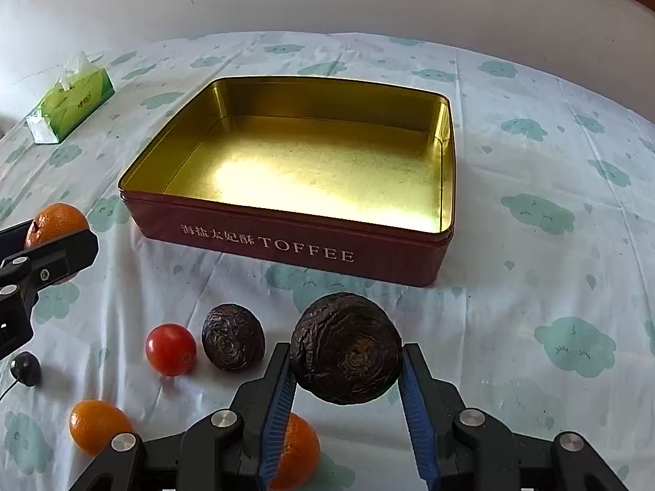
Prompt: Test: the dark wrinkled fruit near x=346, y=343 width greater than 3 inches? True or false?
Response: false

Prompt: what is distance of the dark wrinkled fruit near x=346, y=343 to the camera
(Unit: inches)
Response: 4.2 inches

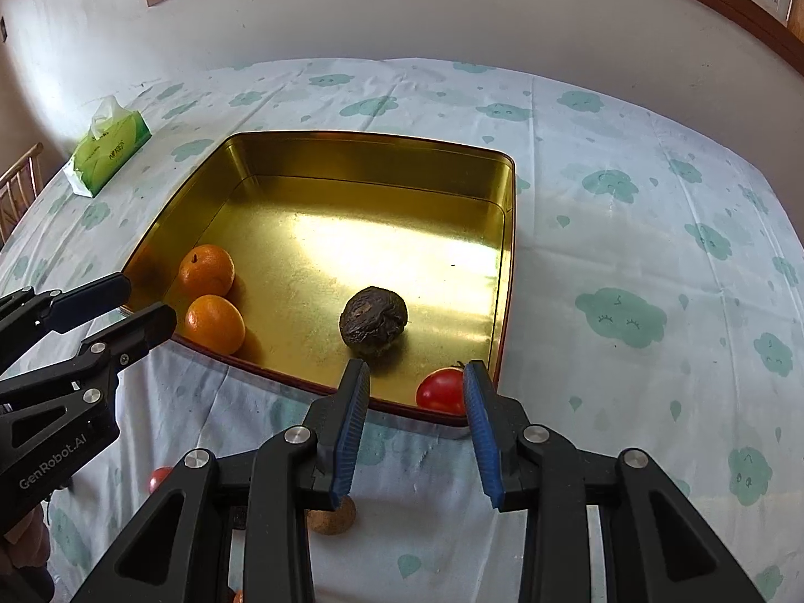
Prompt: what is distance of the dark wrinkled fruit near x=375, y=315 to the camera
(Unit: inches)
Response: 6.7 inches

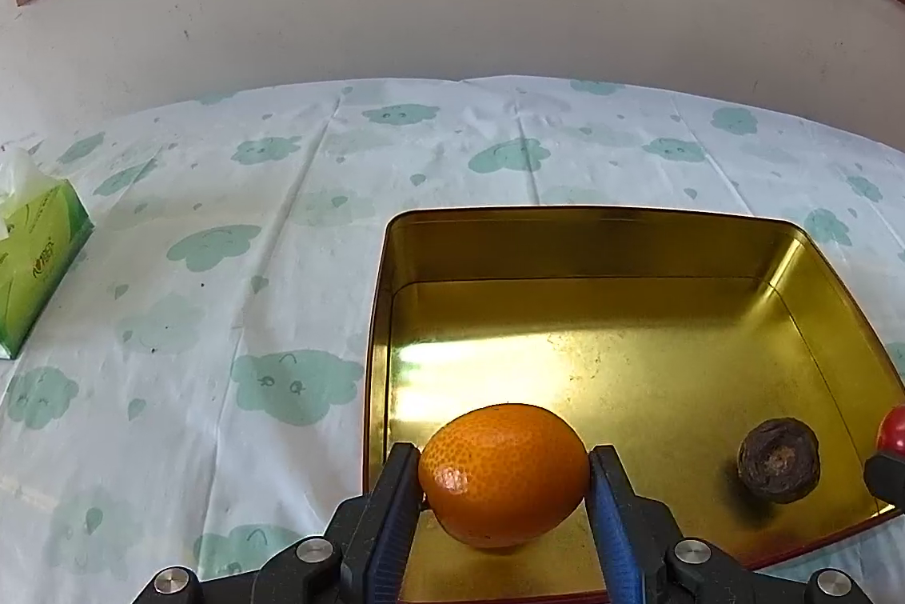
Prompt: what is distance of the orange citrus fruit to the camera
(Unit: inches)
Response: 4.1 inches

